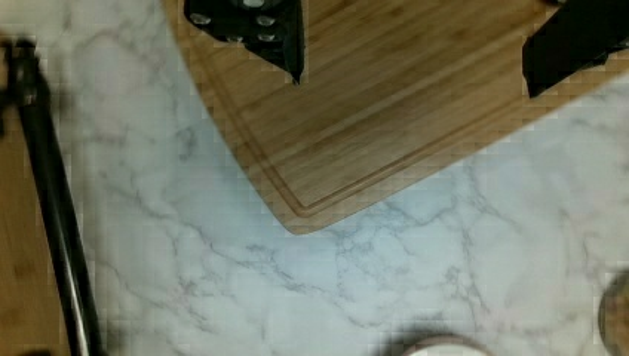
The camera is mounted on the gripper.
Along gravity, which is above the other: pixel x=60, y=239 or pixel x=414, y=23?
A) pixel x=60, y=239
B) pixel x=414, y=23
A
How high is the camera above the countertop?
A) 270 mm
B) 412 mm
B
